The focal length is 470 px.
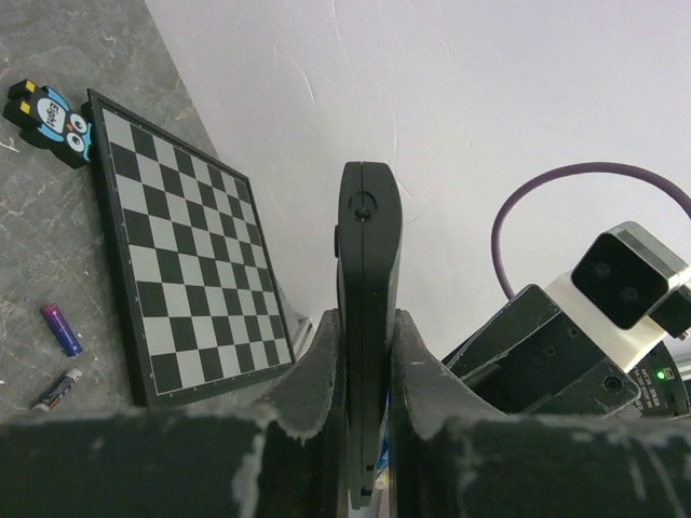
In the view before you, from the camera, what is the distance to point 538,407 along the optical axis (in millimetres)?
211

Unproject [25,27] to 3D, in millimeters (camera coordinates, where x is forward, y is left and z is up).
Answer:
(444, 292, 212)

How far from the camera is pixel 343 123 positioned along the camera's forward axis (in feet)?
2.378

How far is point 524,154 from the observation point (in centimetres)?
70.0

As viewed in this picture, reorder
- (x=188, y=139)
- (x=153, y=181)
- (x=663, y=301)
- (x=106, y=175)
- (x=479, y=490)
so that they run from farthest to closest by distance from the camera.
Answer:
(x=188, y=139), (x=153, y=181), (x=106, y=175), (x=663, y=301), (x=479, y=490)

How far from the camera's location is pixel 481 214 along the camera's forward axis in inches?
29.18

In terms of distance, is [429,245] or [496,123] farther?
[429,245]

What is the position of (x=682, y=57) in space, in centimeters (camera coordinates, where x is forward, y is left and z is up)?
(62.1, -47.5, 28.4)

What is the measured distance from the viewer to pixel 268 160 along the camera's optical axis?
29.93 inches

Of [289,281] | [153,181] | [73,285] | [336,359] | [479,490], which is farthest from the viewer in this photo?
[289,281]

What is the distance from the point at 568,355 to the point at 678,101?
24.42 inches

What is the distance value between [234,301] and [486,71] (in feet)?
1.578

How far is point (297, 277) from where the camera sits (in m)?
0.825

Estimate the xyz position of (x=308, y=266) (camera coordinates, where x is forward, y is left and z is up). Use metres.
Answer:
(0.815, 0.063, -0.012)

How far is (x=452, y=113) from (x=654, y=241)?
0.515 m

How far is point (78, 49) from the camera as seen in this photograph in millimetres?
503

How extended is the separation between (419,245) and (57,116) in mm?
524

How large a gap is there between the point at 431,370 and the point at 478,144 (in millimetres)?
667

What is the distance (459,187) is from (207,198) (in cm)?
37.8

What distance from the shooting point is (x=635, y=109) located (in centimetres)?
65.4

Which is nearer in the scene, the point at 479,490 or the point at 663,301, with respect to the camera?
the point at 479,490

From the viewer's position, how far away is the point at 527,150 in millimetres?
697

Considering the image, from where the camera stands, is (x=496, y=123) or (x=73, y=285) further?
(x=496, y=123)
